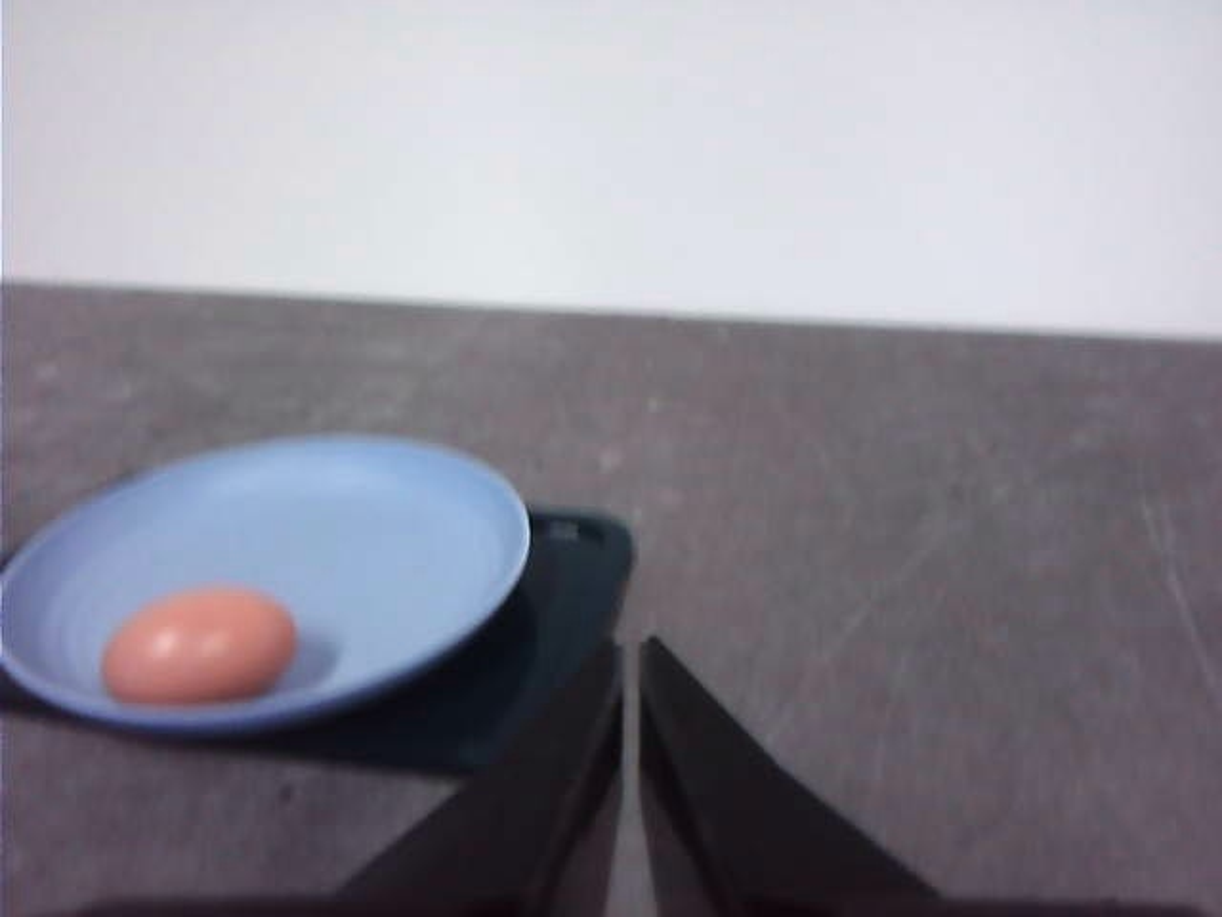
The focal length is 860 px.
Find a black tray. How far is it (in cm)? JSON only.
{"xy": [447, 725], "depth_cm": 30.1}
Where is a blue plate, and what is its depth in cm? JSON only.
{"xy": [392, 543], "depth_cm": 39.3}
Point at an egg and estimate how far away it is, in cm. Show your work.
Location: (210, 644)
Endpoints: (198, 589), (198, 702)
Span in pixels = 702 - 589 = 113 px
Actual span ≈ 3.8 cm
Distance from the camera = focal length × actual span / span in pixels = 860 × 3.8 / 113 = 28.9 cm
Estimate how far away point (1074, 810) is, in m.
0.278
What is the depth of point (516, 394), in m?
0.575
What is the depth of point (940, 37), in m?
0.622
